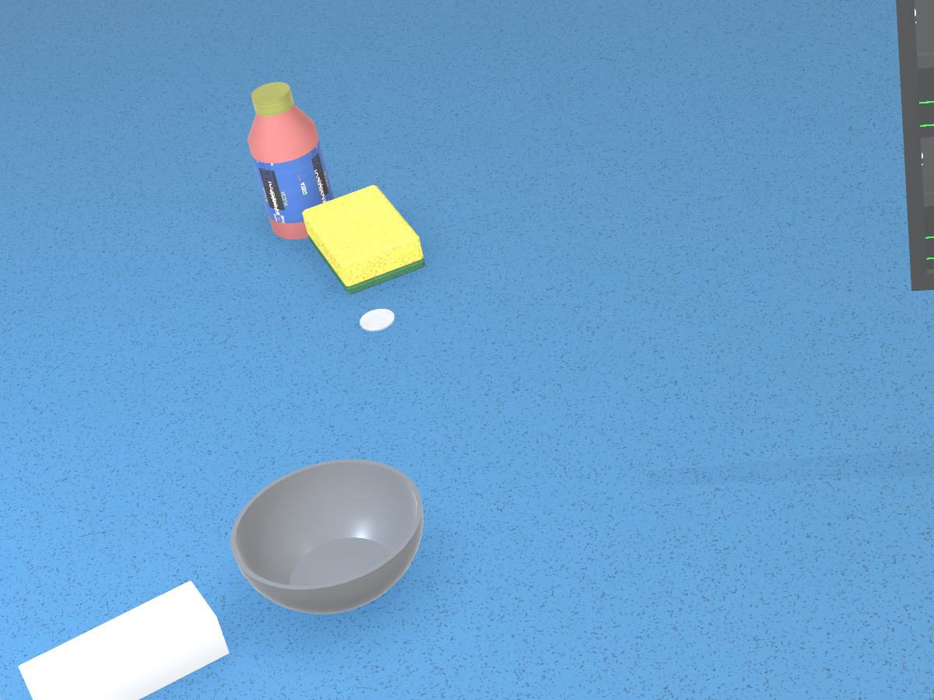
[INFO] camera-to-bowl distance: 1.17 metres.
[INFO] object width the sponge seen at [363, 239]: 0.07 metres.
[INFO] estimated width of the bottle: 0.05 metres.
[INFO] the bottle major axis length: 0.10 metres.
